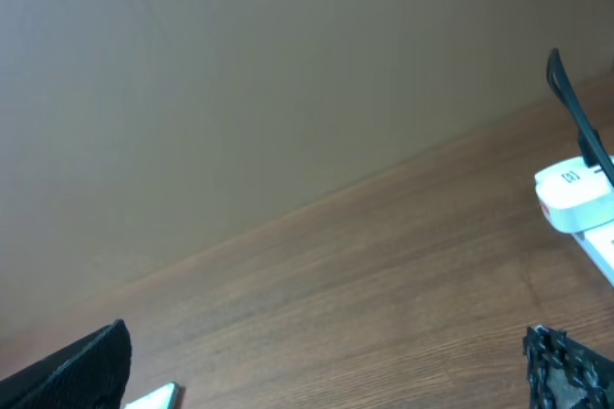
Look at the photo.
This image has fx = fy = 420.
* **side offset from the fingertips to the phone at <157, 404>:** 0.17 m left
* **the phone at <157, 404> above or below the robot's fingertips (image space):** below
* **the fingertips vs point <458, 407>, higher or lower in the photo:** higher
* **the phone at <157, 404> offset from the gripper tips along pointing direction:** 0.21 m
